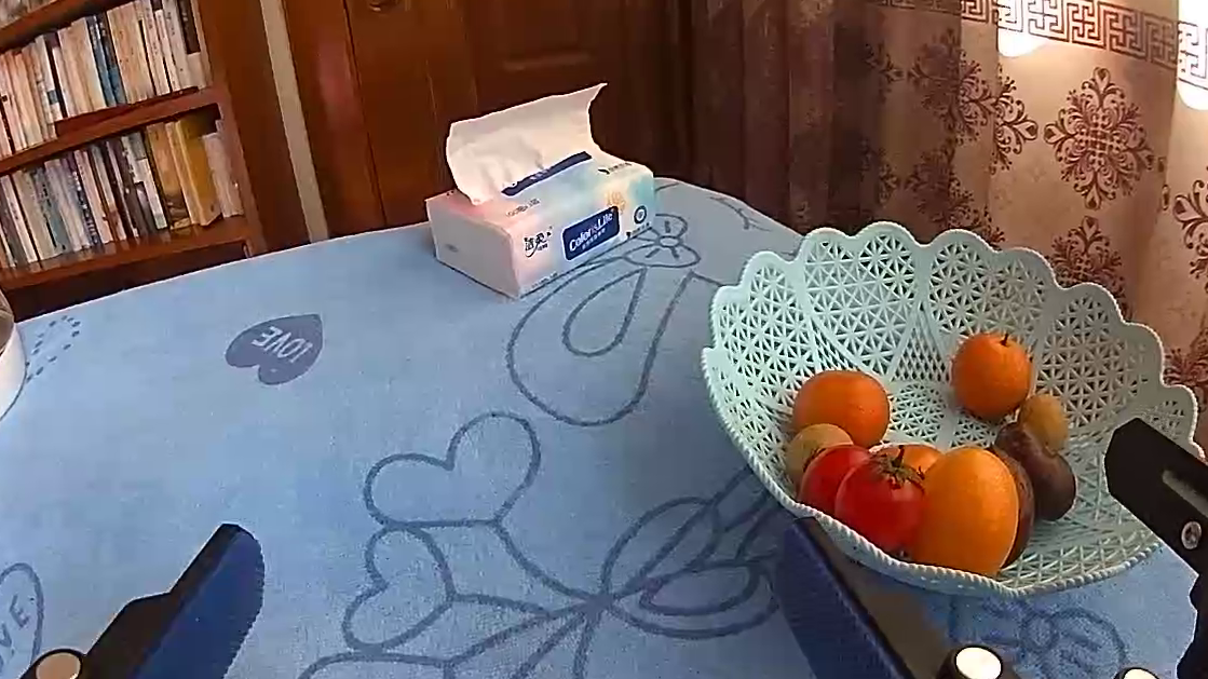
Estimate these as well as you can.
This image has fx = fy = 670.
Q1. 9 cm wide hole, the tissue pack pass or not
Reply YES or NO.
A1. NO.

Q2. The tissue pack or the lattice basket, farther from camera?
A2. The tissue pack.

